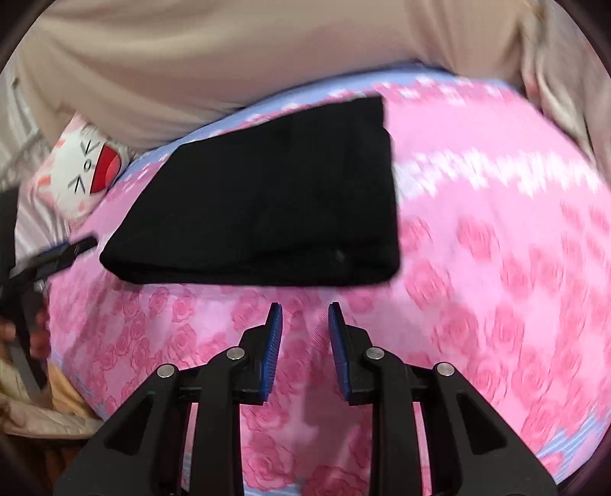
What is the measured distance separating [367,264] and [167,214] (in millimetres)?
188

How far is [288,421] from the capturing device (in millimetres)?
102

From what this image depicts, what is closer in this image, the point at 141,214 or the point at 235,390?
the point at 235,390

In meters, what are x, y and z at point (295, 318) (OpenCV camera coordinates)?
(-0.005, 0.043, 0.144)

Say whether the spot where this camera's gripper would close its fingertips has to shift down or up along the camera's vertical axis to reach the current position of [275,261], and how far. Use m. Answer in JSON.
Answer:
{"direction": "up", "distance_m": 0.029}

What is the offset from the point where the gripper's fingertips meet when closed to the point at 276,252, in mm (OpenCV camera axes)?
(-17, -35, 8)

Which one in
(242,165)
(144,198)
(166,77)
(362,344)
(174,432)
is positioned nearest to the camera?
(174,432)

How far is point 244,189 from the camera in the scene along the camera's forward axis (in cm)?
18.1

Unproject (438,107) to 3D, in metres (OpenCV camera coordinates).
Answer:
(0.205, -0.217, 0.270)

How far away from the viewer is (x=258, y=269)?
0.149 metres

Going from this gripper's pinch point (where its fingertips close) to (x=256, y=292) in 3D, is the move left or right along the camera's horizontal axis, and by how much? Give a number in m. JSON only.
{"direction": "left", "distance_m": 0.035}

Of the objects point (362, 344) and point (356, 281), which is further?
point (356, 281)

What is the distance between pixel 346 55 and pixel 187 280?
1.569 feet

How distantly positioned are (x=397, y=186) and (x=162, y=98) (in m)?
0.610

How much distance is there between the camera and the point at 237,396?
0.065 m

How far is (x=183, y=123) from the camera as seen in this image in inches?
20.81

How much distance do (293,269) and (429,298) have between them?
0.275 feet

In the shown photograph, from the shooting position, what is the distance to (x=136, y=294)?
20.9 centimetres

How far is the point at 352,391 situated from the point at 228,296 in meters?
0.130

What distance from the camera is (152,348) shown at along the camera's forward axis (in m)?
0.159

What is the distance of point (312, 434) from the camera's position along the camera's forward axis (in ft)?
0.310

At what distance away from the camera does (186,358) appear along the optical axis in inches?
5.73

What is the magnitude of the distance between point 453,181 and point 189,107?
0.610 meters

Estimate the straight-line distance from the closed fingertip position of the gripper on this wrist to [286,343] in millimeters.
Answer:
24

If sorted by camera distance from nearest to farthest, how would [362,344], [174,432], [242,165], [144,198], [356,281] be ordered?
[174,432], [362,344], [356,281], [242,165], [144,198]

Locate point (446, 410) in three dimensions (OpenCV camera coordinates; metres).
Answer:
(0.041, 0.046, 0.046)
